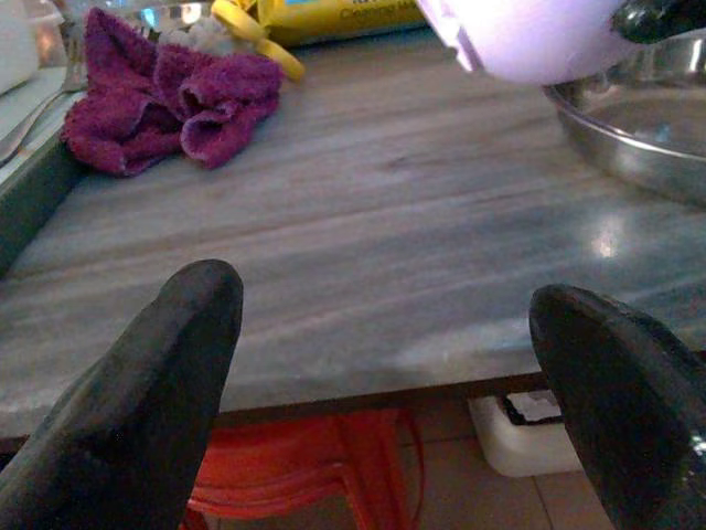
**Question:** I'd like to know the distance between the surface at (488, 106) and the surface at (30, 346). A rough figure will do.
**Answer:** 25 cm

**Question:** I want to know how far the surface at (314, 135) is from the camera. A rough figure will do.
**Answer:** 26 cm

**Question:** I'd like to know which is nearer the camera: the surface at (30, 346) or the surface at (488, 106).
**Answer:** the surface at (30, 346)

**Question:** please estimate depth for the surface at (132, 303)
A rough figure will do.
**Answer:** 16 cm

